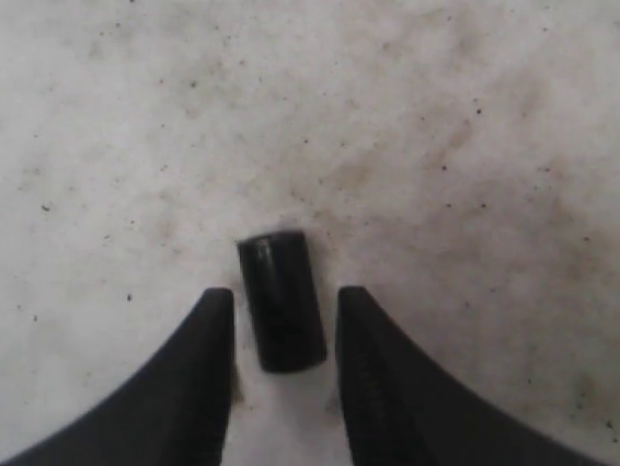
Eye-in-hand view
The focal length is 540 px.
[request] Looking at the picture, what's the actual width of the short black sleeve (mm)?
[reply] 18 mm
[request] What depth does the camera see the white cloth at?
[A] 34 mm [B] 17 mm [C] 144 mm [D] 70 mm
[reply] C
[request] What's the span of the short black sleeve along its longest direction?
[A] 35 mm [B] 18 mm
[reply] A
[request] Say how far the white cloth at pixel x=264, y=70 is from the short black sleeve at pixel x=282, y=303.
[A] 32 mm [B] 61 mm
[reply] B
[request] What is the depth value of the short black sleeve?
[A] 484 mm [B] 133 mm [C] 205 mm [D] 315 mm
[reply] B
